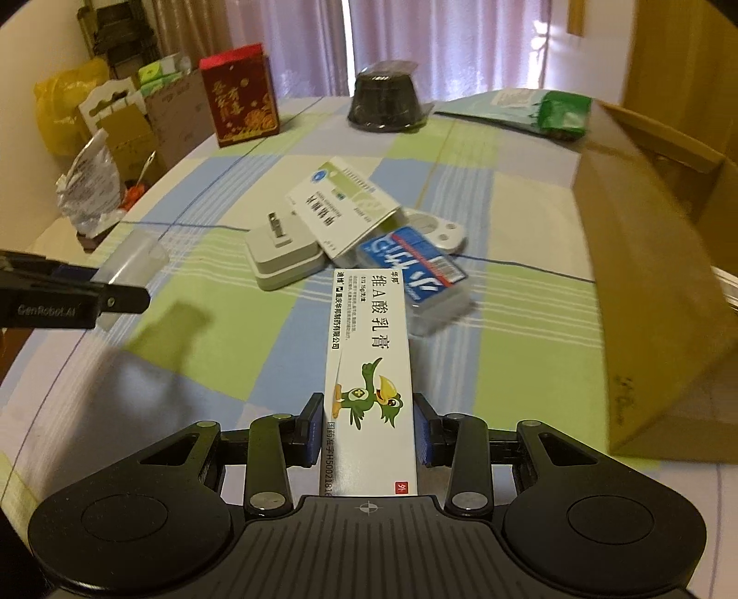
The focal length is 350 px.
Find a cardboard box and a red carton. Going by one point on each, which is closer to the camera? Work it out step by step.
Cardboard box: at (367, 456), depth ≈ 11.6 cm
Red carton: at (236, 78), depth ≈ 40.1 cm
Depths: 11.6 < 40.1
Closer to the camera: cardboard box
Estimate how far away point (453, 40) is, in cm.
100.6
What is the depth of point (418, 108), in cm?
45.9
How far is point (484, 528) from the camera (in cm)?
5.0
